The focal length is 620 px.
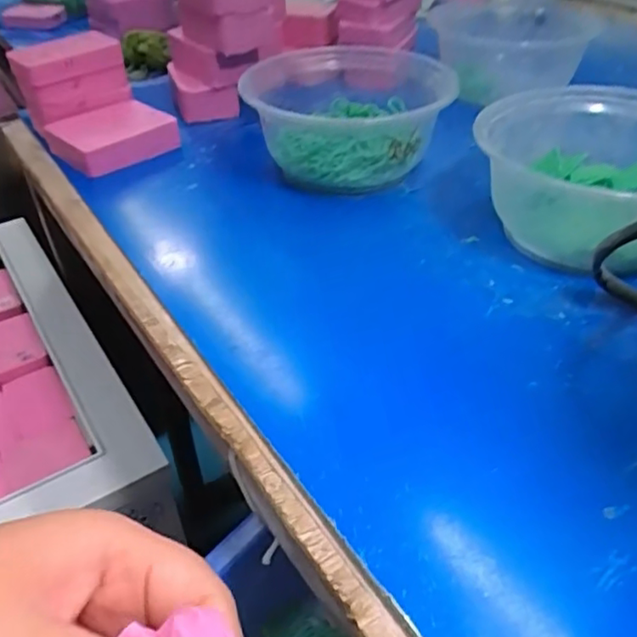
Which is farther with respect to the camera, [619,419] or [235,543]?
[235,543]

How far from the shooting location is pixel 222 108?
0.501 metres

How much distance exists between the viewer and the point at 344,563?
211 millimetres

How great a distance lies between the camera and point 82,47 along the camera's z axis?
44.9 cm

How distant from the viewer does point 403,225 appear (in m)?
0.384

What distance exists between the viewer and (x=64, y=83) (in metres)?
0.449

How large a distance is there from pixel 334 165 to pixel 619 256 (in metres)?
0.174

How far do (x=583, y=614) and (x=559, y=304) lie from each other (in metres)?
0.158

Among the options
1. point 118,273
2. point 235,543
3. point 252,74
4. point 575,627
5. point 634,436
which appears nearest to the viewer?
point 575,627

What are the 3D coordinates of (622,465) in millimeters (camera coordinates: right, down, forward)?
(116, 56, 237)

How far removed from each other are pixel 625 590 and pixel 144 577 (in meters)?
0.151

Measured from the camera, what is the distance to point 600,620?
193 mm

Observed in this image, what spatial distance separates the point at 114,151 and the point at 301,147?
13.2cm

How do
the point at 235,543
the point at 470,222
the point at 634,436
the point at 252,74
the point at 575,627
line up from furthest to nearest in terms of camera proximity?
the point at 252,74, the point at 470,222, the point at 235,543, the point at 634,436, the point at 575,627

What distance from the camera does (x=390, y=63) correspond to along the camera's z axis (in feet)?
1.519

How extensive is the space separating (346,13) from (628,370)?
1.261ft

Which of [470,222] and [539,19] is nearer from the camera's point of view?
[470,222]

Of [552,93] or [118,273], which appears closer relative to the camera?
[118,273]

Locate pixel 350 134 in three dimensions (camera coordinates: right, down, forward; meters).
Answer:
(0.020, -0.116, 0.388)

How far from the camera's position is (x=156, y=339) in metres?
0.302

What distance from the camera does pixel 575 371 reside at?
0.901ft

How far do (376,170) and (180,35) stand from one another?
219mm

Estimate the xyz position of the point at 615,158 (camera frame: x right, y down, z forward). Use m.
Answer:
(0.179, -0.097, 0.373)
